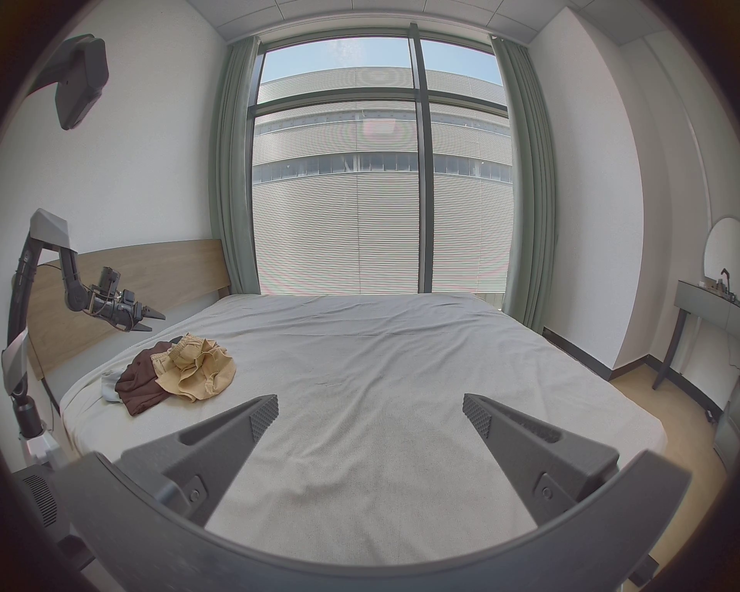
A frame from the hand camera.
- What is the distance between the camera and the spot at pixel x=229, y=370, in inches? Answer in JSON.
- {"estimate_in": 20.9}
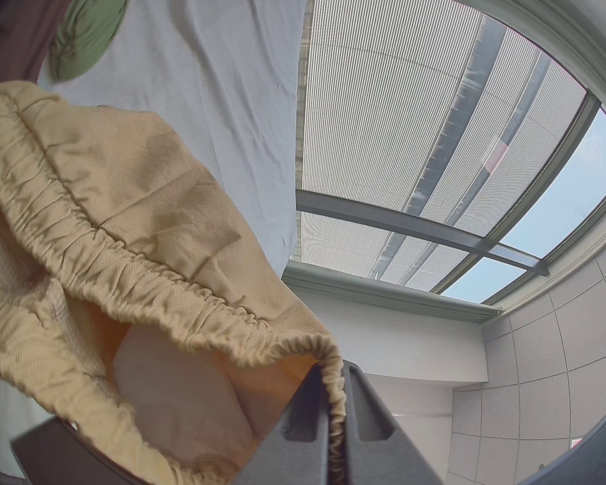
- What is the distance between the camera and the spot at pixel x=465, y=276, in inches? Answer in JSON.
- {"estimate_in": 67.0}
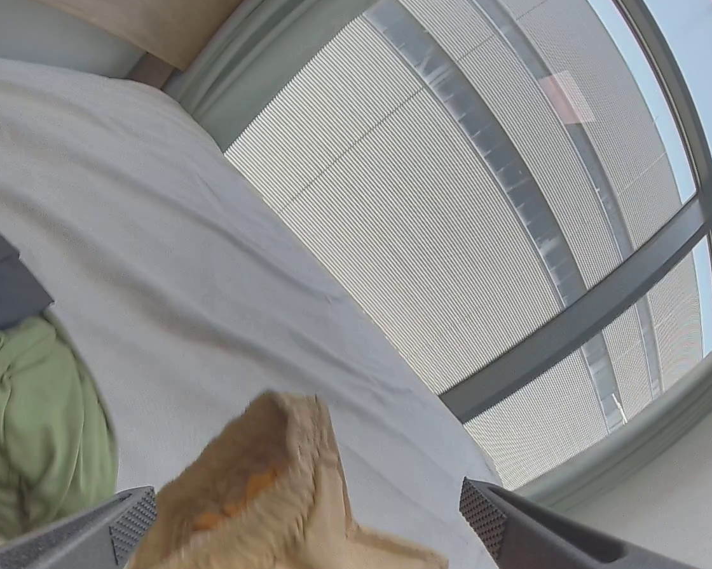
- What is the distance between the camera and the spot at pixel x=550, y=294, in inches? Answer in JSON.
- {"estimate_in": 51.9}
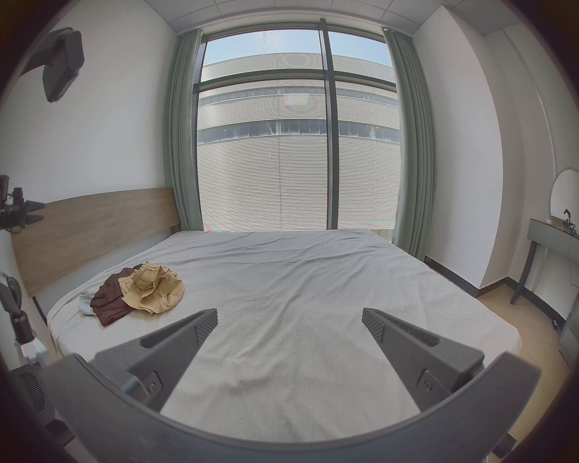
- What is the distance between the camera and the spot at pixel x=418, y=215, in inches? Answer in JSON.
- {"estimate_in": 52.0}
